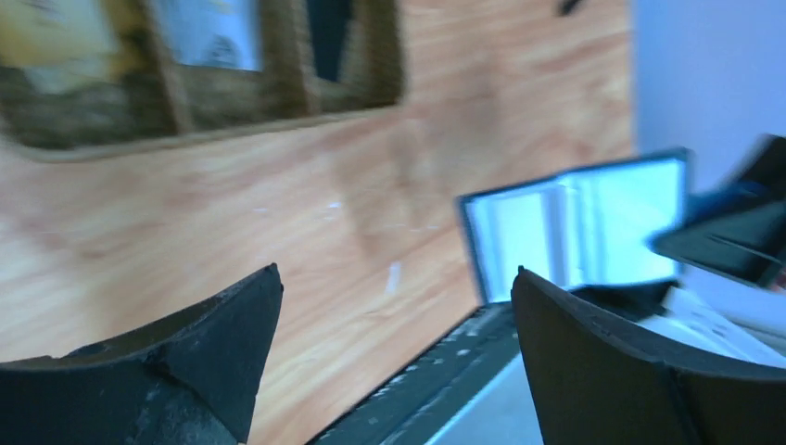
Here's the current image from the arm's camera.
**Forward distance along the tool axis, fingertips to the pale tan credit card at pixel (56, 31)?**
0.147 m

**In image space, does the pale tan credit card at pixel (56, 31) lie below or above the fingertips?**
above

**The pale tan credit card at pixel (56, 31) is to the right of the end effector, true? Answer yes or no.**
no

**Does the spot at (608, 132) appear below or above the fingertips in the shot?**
above

